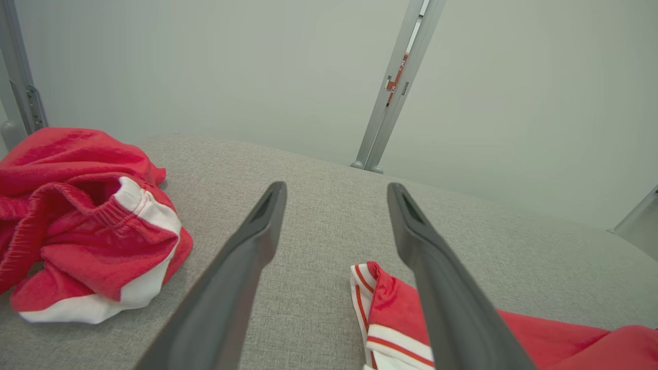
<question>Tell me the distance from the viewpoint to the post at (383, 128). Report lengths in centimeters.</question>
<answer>about 73.2 cm</answer>
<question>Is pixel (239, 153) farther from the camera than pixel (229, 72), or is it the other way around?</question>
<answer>pixel (229, 72)</answer>
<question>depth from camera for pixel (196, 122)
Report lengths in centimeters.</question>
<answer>about 73.9 cm</answer>
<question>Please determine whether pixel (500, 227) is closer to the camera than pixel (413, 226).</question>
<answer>nope</answer>
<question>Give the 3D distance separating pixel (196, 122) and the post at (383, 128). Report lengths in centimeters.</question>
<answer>about 55.0 cm</answer>
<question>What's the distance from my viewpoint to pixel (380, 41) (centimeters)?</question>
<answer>about 61.6 cm</answer>
